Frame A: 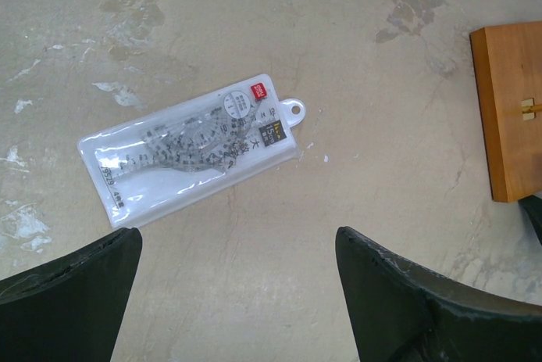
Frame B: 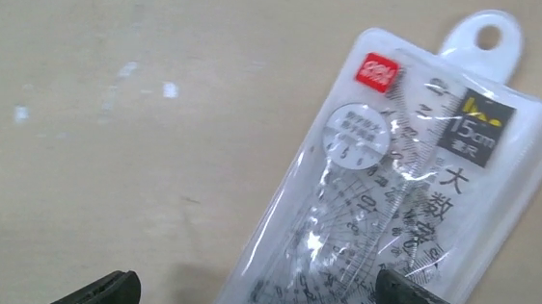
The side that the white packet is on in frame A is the left.
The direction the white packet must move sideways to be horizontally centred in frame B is left.
